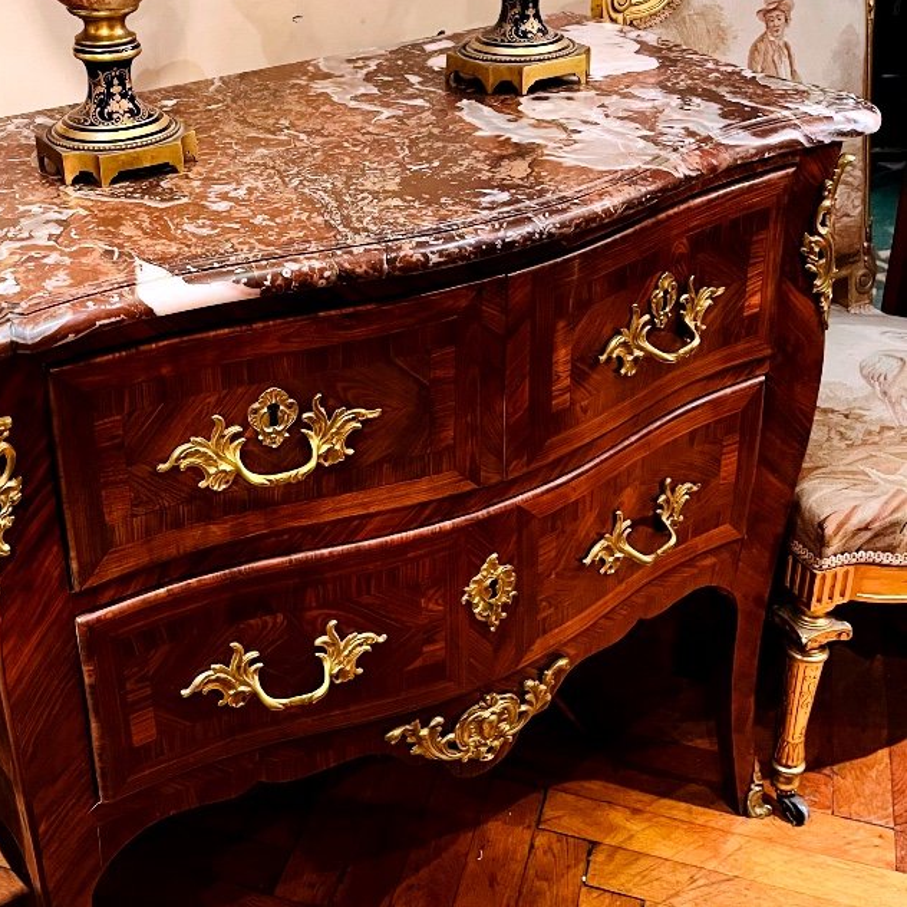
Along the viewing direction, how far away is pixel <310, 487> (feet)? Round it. 6 ft
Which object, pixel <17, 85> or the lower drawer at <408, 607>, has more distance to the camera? pixel <17, 85>
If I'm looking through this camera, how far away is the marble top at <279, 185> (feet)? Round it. 6 ft
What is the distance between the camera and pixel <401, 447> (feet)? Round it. 6 ft
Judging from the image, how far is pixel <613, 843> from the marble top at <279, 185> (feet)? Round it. 4 ft
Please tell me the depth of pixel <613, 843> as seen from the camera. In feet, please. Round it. 8 ft
